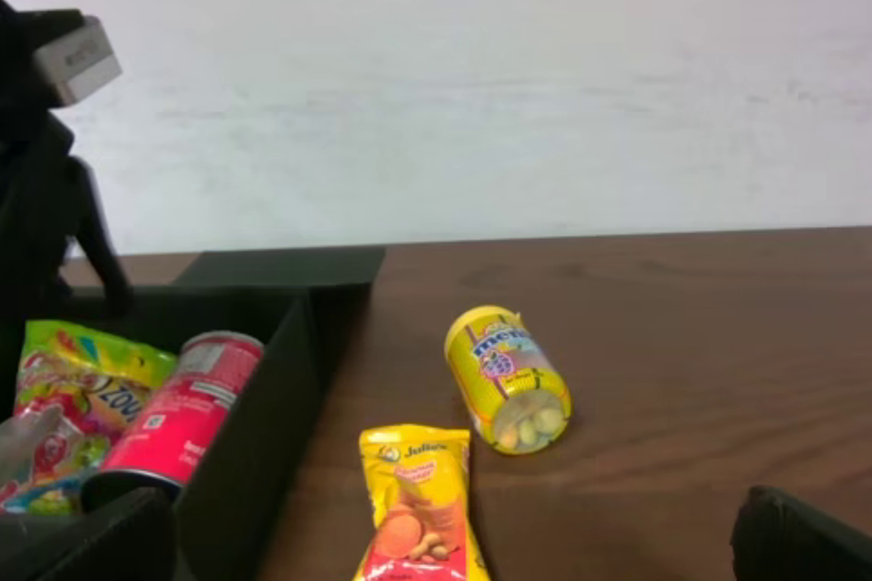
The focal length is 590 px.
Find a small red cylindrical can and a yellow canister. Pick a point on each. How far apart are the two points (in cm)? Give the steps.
Small red cylindrical can: pixel (168, 437), depth ≈ 26.9 cm
Yellow canister: pixel (513, 387), depth ≈ 31.2 cm
Gap in the image plane ≈ 16.5 cm
Depth gap = 31.2 - 26.9 = 4.3 cm
Total distance = sqrt(gap in the image plane^2 + depth gap^2) = sqrt(16.5^2 + 4.3^2) = 17.1 cm
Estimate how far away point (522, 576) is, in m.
0.274
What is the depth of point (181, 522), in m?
0.224
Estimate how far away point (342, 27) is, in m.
0.519
